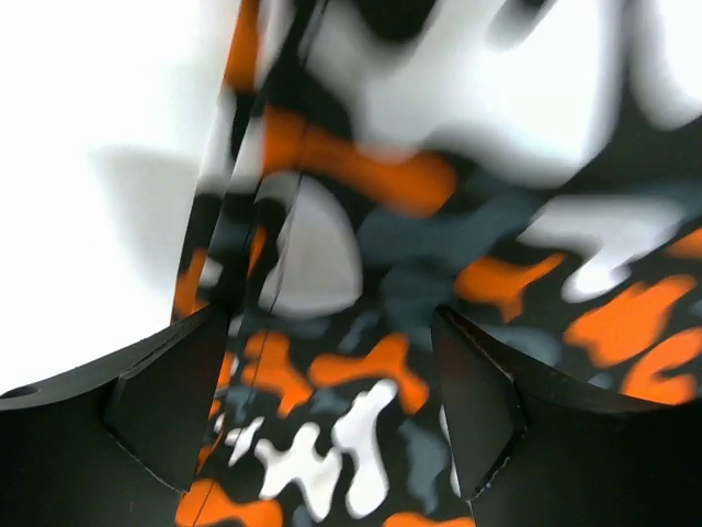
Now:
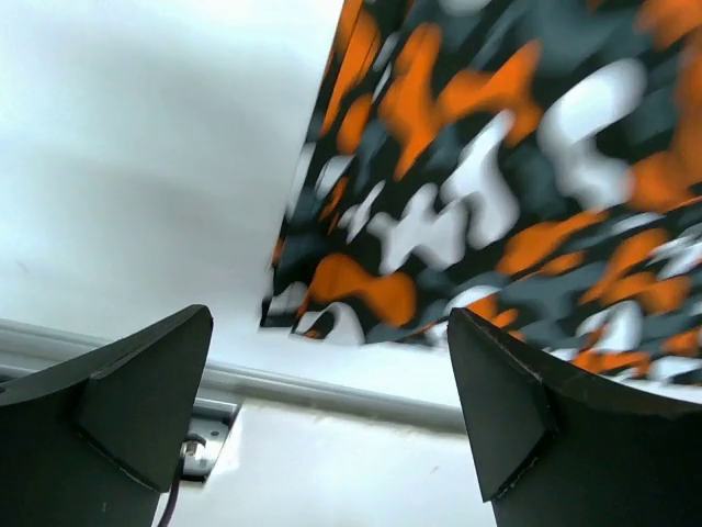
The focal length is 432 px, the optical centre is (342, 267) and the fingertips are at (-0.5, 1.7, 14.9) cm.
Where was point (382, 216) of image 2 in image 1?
[265, 443]
